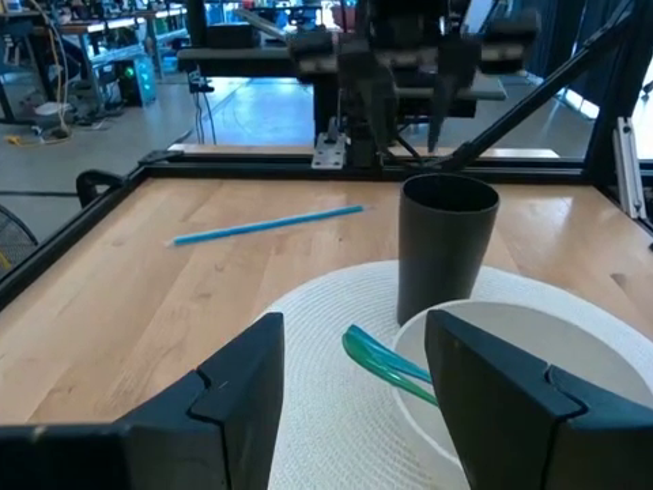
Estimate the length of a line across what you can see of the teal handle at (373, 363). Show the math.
Physical size ≈ 5.9 cm
Edge pixels: (342, 339), (419, 398)
Apparent size = √((419 - 342)² + (398 - 339)²) = 97 px
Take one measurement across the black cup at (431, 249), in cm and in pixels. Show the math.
Physical size ≈ 6.6 cm
Edge pixels: (398, 249), (484, 250)
Apparent size = √((484 - 398)² + (250 - 249)²) = 86 px
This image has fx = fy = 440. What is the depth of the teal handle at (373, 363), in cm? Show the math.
Distance from the camera = focal length · physical size / apparent size = 440 · 5.9 / 97 = 26.8 cm
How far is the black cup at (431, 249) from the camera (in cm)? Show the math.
Distance from the camera = focal length · physical size / apparent size = 440 · 6.6 / 86 = 33.8 cm
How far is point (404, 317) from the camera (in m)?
0.395
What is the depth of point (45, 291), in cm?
46.5
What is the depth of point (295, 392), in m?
0.341
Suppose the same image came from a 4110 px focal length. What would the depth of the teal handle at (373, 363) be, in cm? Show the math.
Distance from the camera = focal length · physical size / apparent size = 4110 · 5.9 / 97 = 250.0 cm
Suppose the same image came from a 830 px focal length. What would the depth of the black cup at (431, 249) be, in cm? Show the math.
Distance from the camera = focal length · physical size / apparent size = 830 · 6.6 / 86 = 63.7 cm
